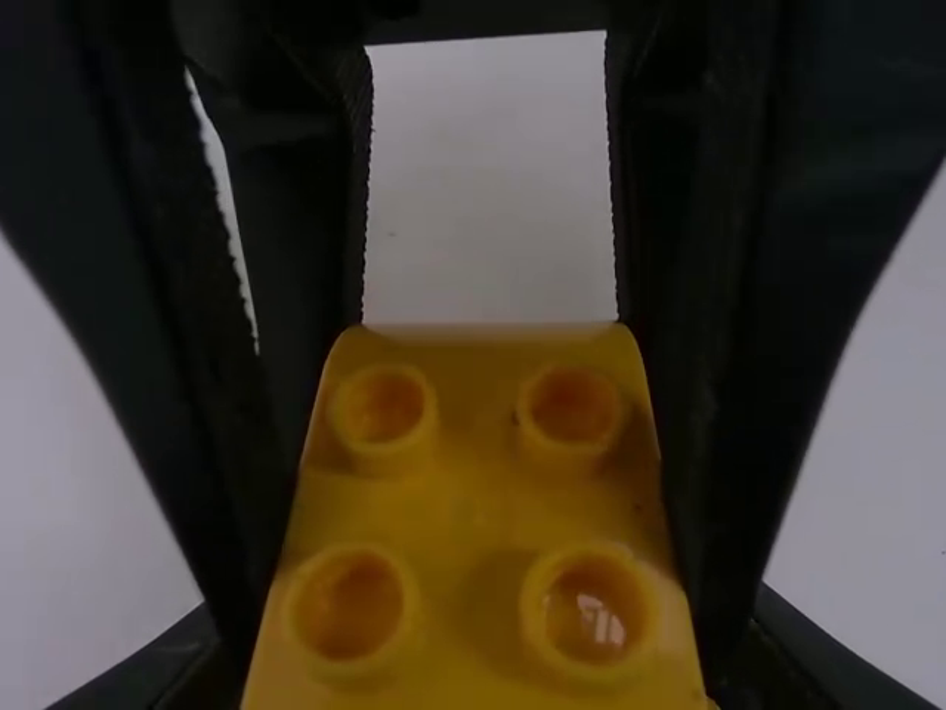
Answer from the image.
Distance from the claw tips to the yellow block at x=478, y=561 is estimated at 1.6 inches.
